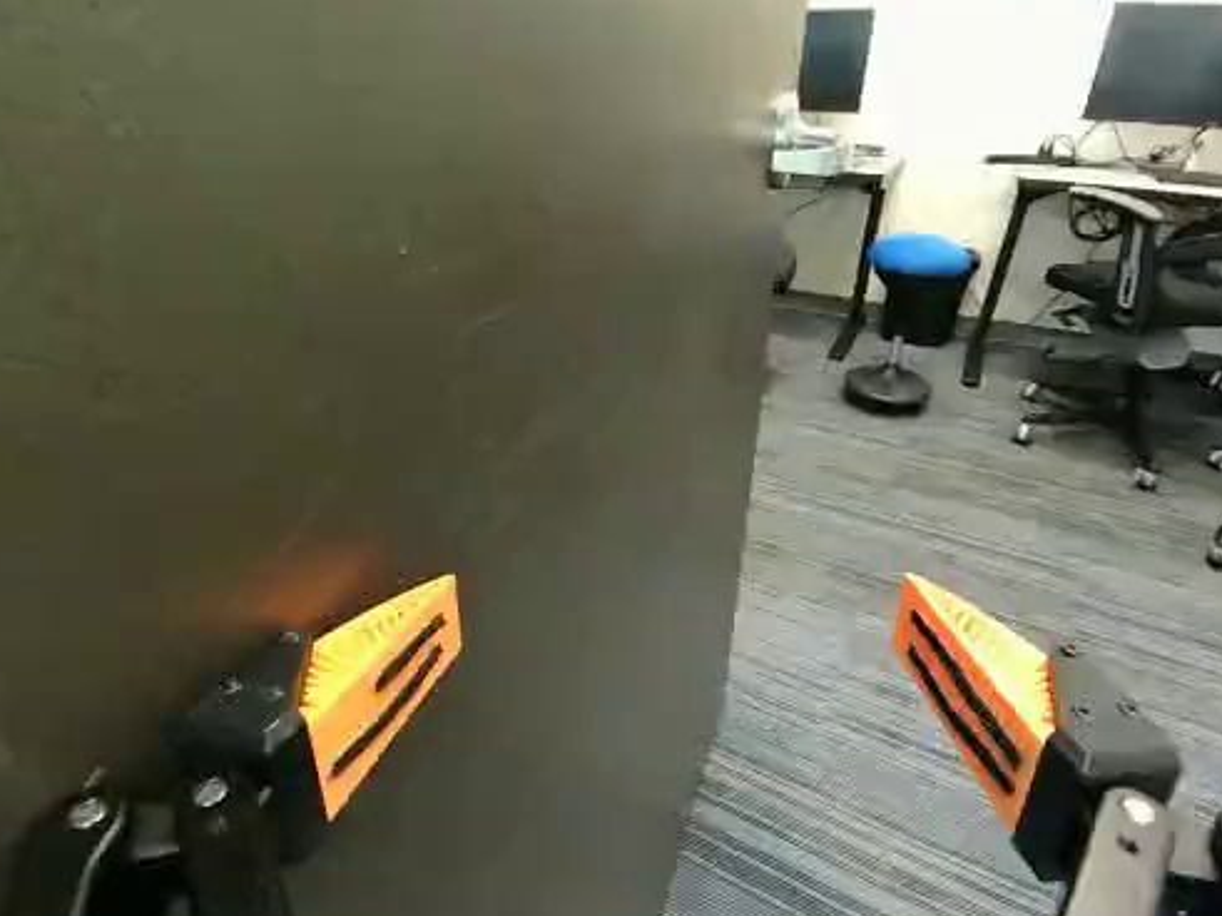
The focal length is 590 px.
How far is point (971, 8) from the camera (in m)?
2.298
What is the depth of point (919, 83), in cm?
248.6
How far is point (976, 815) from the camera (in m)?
1.011
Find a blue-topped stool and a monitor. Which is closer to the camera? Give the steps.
Blue-topped stool: pixel (922, 270), depth ~ 189.1 cm
Monitor: pixel (832, 33), depth ~ 235.1 cm
Compare the depths: 189.1 < 235.1
Answer: blue-topped stool
